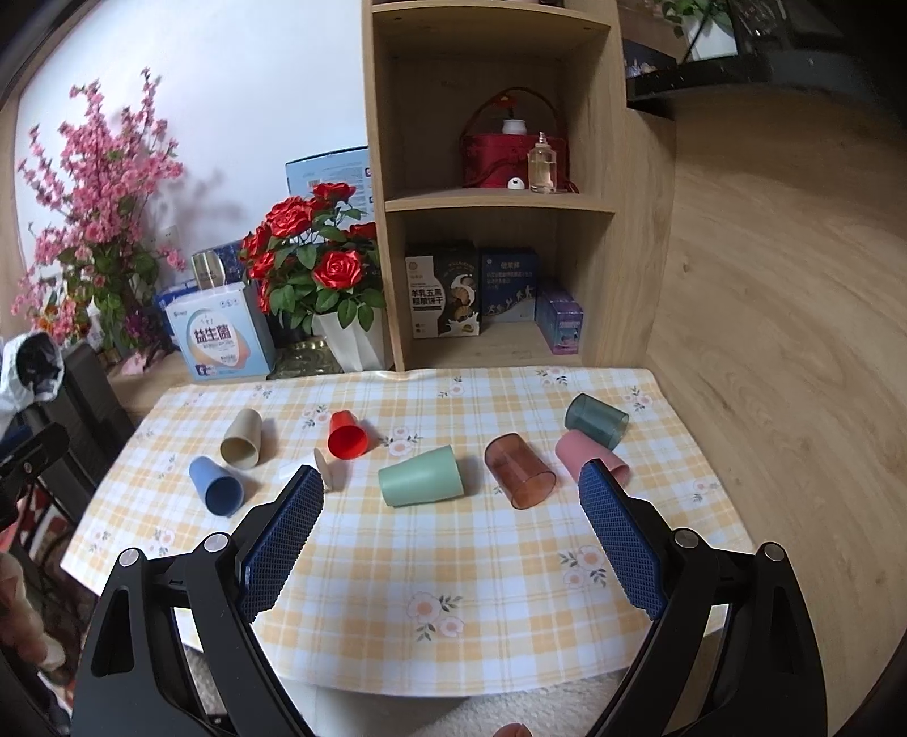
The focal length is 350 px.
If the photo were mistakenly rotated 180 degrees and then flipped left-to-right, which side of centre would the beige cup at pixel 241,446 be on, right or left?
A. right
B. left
B. left
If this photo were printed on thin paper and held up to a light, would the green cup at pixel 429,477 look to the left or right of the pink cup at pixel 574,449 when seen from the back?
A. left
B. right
B. right
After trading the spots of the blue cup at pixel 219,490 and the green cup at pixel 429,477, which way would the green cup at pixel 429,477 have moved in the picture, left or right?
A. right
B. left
B. left
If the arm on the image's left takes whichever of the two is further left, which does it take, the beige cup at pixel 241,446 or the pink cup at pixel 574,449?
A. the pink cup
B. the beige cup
B. the beige cup
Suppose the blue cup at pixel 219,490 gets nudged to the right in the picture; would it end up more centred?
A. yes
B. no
A. yes
